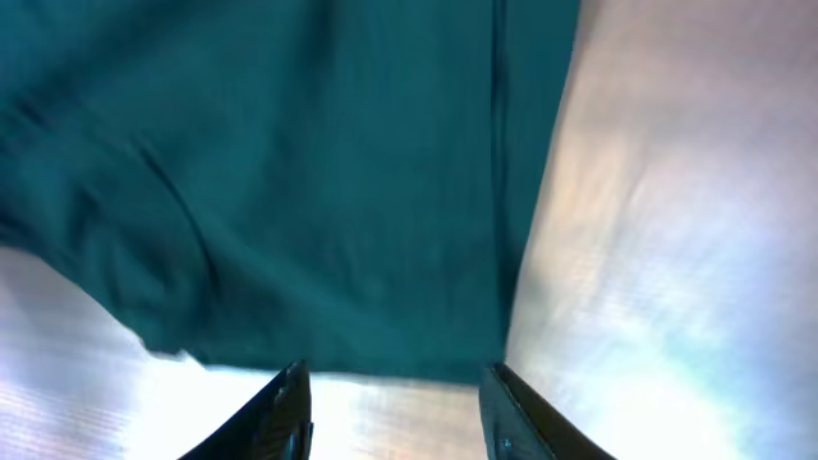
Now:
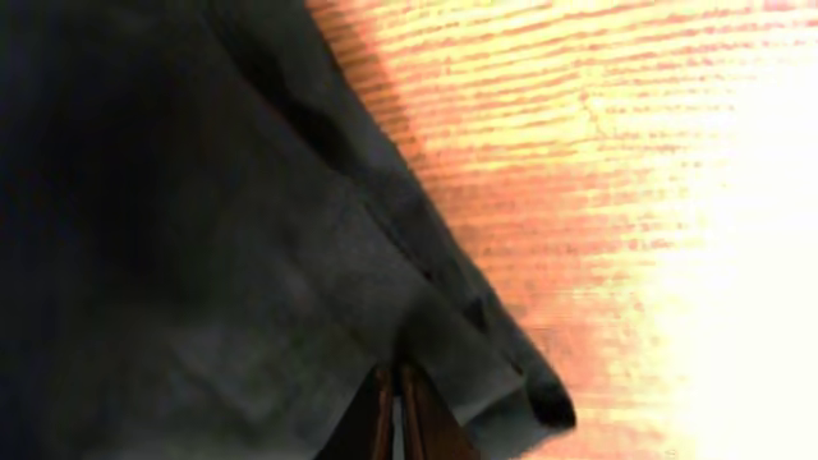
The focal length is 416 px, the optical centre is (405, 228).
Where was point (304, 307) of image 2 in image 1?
[316, 328]
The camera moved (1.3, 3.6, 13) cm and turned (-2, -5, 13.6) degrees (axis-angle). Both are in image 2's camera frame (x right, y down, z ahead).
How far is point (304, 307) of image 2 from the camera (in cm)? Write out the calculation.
Same point in image 1: (316, 328)
Lens distortion: small
Corrected for the turn = (316, 328) rotated by (2, 5, -13.6) degrees = (377, 325)
Disparity in x = 377 - 304 = 73 px
Pixels from centre = 377 - 405 = -28 px
Depth = (focal length · move right - pixels from centre · move ahead) / disparity = (416 · 1.3 - (-28) · 13) / 73 = (540.8 - (-364)) / 73 = 904.8 / 73 = 12.4 cm
